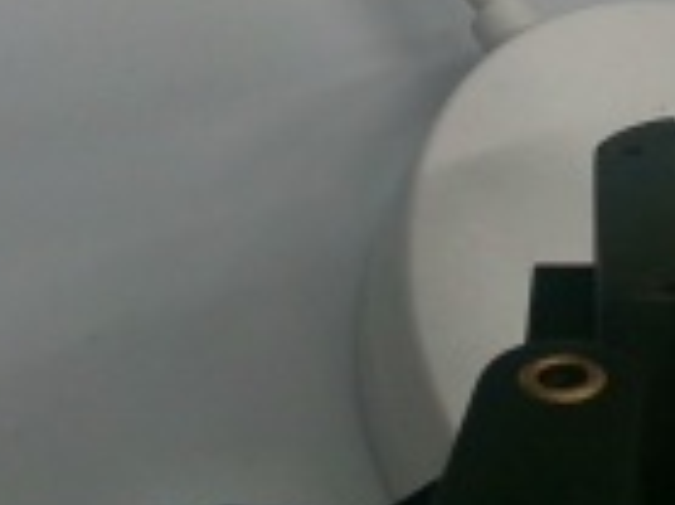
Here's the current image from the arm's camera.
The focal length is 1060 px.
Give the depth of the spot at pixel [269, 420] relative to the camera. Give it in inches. 5.9 in.
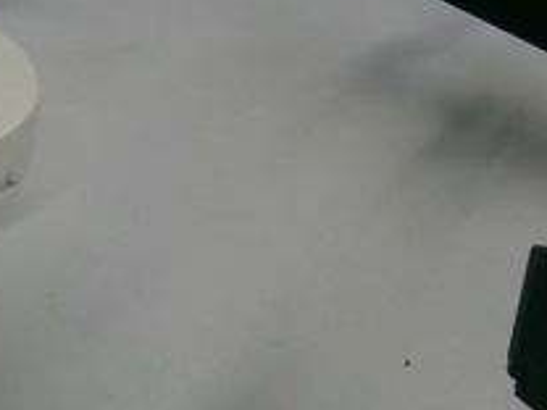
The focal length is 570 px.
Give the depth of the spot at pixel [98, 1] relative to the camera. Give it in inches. 13.1 in.
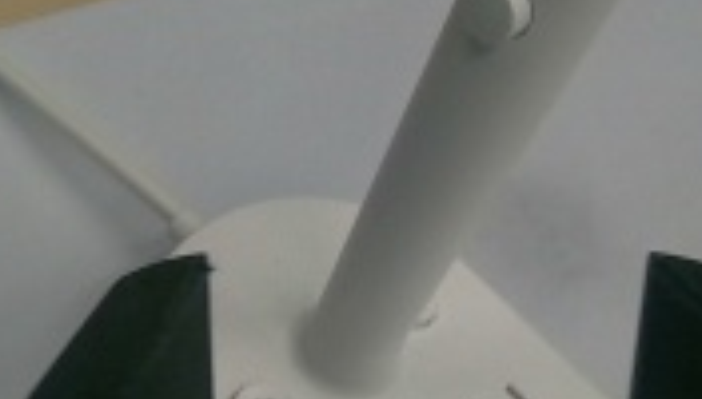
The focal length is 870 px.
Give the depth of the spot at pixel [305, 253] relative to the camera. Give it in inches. 9.0 in.
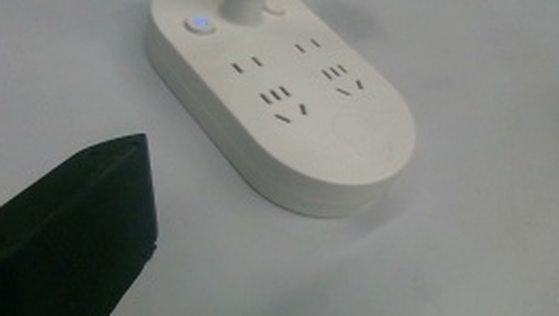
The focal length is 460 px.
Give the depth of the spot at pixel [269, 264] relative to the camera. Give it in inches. 8.4 in.
